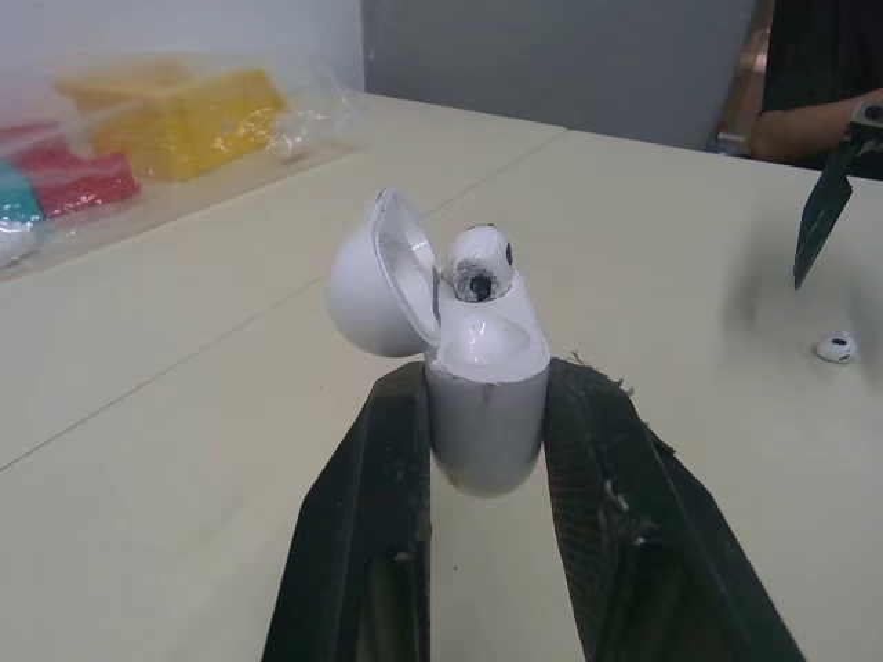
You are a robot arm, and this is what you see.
Question: How wide should I open the fingers to get around the earbud at (479, 269)?
Answer: 11 mm

Question: The earbud at (479, 269) is how far from the camera?
Answer: 89 mm

